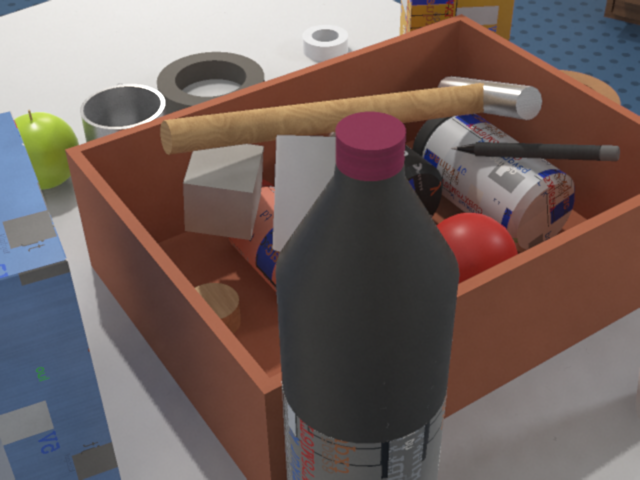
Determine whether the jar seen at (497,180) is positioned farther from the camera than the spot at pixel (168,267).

Yes.

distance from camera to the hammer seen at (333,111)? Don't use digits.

Twenty-nine inches.

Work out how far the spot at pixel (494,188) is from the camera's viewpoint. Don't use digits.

Thirty-one inches.

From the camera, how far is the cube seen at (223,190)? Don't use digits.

Twenty-eight inches.

